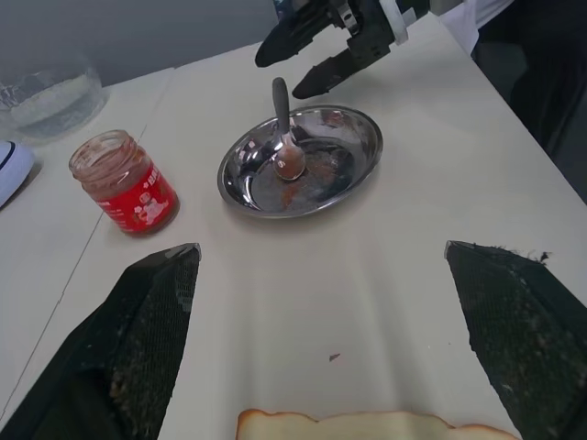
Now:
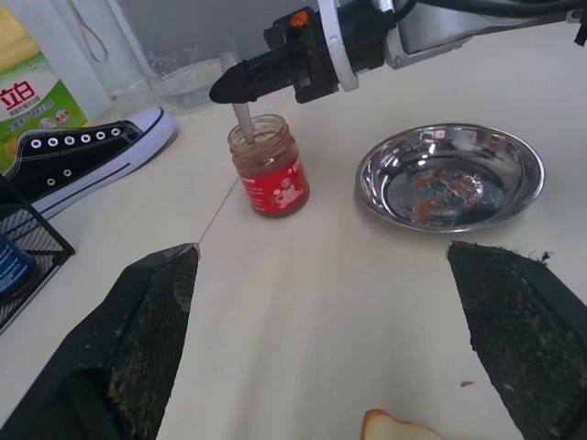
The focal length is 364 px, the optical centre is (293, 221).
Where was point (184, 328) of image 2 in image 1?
on the gripper
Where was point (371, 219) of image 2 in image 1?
[241, 218]
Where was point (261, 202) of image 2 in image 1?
[125, 222]
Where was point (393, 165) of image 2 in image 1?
[254, 159]
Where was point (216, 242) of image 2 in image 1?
[88, 275]
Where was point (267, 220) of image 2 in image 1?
[137, 240]
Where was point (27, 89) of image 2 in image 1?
out of view
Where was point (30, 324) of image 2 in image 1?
out of view
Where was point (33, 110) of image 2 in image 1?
out of view
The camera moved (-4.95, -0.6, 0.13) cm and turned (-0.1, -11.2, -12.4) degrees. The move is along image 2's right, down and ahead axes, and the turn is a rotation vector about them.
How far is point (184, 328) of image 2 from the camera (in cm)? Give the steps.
Same point in image 1: it moves with the camera, so can't triangulate
Depth by eye ≈ 8.9 cm
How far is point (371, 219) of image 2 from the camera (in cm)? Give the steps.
Same point in image 1: (241, 218)
Lens distortion: small
With the camera's turn undone = (241, 218) rotated by (0.1, 11.2, 12.4) degrees = (314, 214)
Parallax in x = 314 - 371 = -57 px
Pixels from centre = 314 - 293 = 21 px
Depth = (focal length * move right - pixels from centre * move ahead) / parallax = (364 * (-4.95) - 21 * 0.13) / (-57) = (-1801.8 - 2.73) / (-57) = -1804.53 / (-57) = 31.7 cm
